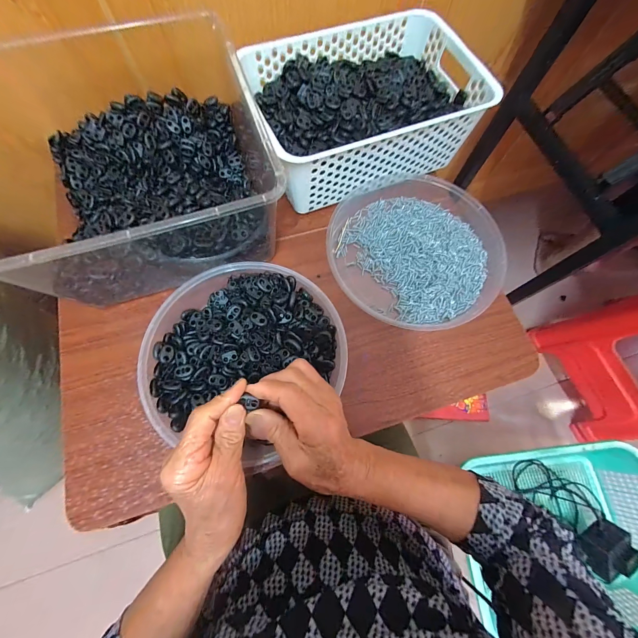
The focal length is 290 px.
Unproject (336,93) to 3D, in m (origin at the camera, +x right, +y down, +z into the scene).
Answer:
(0.024, -0.312, 0.397)

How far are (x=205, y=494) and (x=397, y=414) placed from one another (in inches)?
8.74

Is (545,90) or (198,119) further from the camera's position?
(545,90)

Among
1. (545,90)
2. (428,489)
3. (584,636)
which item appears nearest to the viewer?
(584,636)

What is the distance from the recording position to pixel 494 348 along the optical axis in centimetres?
38.1

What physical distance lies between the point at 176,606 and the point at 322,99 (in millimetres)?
564

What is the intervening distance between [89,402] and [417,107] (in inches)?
22.30

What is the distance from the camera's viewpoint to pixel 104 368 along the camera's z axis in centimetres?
34.7

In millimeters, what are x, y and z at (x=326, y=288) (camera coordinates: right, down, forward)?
(10, -42, 397)

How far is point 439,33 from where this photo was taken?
40.9cm

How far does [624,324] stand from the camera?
27.43 inches

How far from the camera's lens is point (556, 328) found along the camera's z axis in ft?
2.945

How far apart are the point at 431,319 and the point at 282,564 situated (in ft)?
1.048

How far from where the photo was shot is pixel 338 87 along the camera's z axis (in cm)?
39.9

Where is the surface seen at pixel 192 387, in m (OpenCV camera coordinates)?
(-0.143, 0.077, 0.325)

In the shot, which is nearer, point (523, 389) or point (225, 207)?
point (225, 207)

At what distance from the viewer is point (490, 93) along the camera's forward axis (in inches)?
14.54

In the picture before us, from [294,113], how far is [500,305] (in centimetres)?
38.1

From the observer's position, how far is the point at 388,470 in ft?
0.846

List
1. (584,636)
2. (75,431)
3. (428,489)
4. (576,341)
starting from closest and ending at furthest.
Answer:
(584,636), (428,489), (75,431), (576,341)

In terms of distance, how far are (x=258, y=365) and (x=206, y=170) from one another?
301 mm

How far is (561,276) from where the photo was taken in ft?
1.892

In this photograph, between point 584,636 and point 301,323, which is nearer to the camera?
point 584,636
